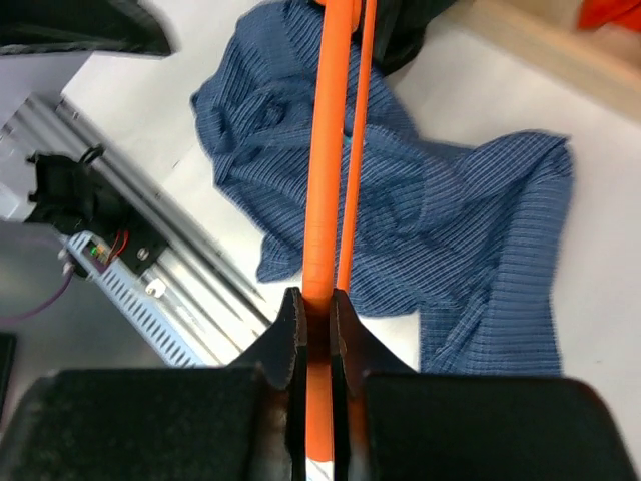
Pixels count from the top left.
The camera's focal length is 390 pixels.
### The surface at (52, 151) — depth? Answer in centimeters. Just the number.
65.2

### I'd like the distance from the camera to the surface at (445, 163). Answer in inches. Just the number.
15.5

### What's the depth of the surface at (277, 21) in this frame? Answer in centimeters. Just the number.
47.2

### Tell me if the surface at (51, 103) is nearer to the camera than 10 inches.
no

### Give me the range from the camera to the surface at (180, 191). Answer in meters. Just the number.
0.580

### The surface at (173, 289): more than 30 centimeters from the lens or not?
yes

